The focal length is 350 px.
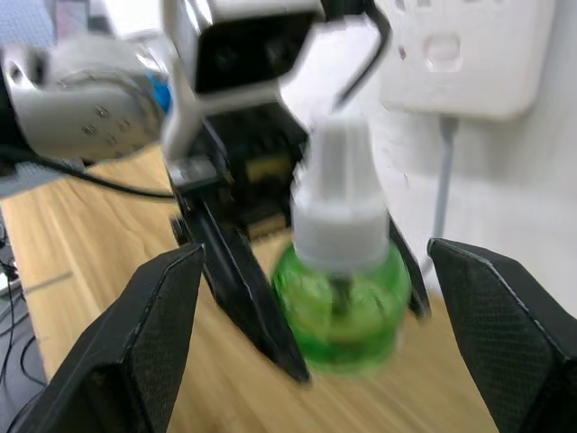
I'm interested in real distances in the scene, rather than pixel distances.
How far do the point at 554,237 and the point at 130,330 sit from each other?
0.270m

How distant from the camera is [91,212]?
46.7cm

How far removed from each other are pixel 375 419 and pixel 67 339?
0.269m

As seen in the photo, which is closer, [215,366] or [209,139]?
[209,139]

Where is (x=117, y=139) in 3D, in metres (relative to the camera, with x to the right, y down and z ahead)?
(-0.097, -0.045, 0.197)

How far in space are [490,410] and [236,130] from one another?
0.124 meters

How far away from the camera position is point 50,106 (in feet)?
0.562

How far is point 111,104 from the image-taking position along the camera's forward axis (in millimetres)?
181

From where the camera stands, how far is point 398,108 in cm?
23.5

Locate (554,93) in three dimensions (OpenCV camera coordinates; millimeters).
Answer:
(154, -73, 199)

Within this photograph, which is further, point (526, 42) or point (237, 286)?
point (526, 42)

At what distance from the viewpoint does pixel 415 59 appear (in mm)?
208

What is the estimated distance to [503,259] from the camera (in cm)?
7.8

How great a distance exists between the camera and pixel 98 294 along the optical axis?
35.0 centimetres

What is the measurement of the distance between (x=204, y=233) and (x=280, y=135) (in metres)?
0.051

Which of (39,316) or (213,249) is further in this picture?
(39,316)

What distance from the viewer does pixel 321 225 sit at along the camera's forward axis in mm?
94

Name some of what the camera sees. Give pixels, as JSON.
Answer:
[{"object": "bottle", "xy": [342, 299]}]
